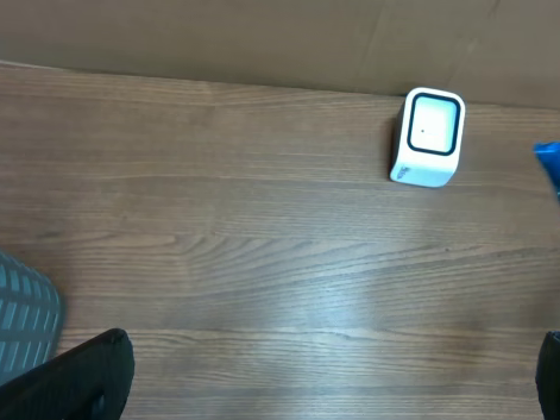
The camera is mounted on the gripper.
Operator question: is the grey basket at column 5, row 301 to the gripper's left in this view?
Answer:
Yes
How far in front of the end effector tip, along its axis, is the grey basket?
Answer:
Roughly 19.3 centimeters
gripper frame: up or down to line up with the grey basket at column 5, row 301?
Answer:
Down
